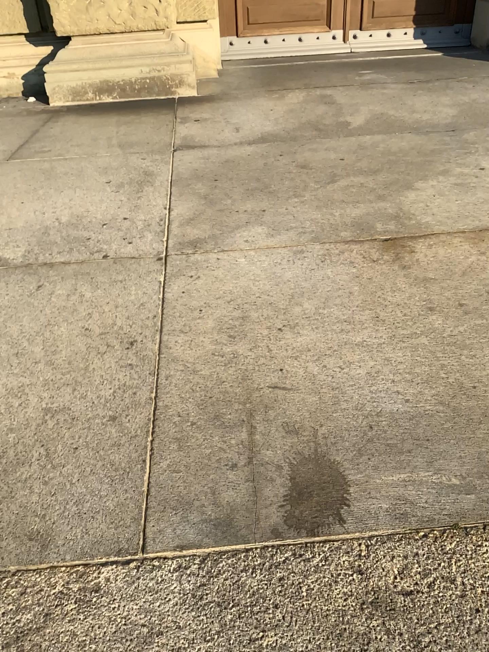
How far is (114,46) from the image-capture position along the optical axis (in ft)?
14.5

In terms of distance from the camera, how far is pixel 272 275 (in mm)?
2141

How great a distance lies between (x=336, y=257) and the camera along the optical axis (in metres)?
2.23

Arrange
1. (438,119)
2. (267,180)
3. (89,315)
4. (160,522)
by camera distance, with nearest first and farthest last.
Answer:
(160,522), (89,315), (267,180), (438,119)

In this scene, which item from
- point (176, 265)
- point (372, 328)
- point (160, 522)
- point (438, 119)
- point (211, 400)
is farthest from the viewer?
point (438, 119)

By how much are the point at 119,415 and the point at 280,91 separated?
4.03 m

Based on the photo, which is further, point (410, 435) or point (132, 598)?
point (410, 435)

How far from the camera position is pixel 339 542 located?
1.17 m

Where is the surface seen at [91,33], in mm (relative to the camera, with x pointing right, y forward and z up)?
(-1236, 4402, 2328)

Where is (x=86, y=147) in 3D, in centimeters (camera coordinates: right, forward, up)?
(-104, 360, 114)

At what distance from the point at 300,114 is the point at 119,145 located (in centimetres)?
139

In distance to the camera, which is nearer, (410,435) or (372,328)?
(410,435)

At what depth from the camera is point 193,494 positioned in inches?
51.2

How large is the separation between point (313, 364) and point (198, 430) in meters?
0.43

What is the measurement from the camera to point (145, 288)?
6.91 feet

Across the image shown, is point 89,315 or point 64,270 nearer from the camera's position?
point 89,315

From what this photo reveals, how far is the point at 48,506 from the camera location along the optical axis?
1.29 meters

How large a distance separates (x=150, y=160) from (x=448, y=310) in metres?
2.15

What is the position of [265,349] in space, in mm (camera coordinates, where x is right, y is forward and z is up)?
(70, 1755, -97)

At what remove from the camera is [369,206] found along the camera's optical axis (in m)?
2.62

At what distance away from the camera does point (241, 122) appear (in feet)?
13.0

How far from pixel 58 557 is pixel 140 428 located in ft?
1.32

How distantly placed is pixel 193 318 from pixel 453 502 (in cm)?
103
